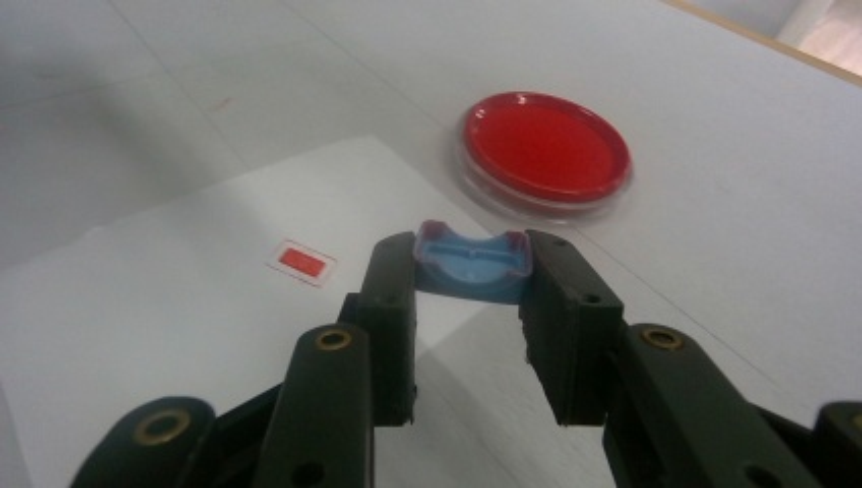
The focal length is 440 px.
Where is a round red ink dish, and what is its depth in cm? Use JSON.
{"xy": [545, 159], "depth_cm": 18.9}
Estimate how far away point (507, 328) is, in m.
0.147
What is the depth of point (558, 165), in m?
0.188
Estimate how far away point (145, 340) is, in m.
0.128
